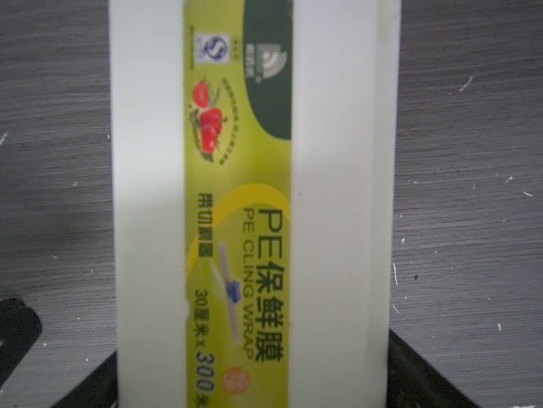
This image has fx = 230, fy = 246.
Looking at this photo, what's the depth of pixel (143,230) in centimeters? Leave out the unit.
6.1

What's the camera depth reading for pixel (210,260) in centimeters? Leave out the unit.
6.1

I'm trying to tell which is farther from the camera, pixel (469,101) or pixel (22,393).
pixel (22,393)

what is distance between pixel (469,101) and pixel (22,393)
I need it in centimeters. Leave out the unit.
41.6

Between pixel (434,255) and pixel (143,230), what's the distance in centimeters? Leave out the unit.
19.3

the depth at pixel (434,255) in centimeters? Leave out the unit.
16.9

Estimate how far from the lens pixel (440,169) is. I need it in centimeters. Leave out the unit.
16.2

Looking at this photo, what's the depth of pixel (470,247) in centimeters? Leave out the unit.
16.7

